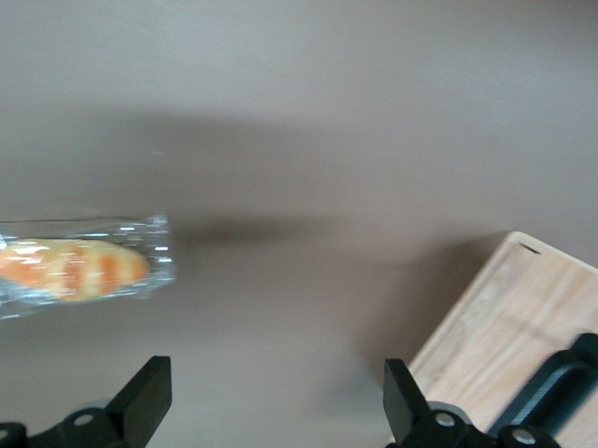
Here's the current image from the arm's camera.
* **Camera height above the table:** 39.4 cm
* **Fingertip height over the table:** 26.8 cm
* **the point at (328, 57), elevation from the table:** 0.0 cm
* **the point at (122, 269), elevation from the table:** 1.8 cm
